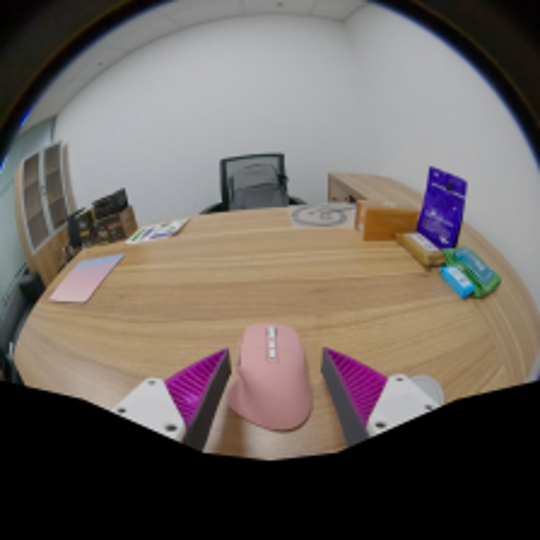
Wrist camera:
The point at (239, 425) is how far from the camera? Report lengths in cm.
About 15.6 cm.
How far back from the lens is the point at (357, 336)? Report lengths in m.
About 0.235 m.
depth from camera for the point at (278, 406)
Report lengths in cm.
About 15.4 cm.
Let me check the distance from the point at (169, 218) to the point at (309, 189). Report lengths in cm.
About 130.2 cm.
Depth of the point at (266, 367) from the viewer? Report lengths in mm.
About 172 mm.
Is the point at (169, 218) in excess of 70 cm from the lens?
Yes.
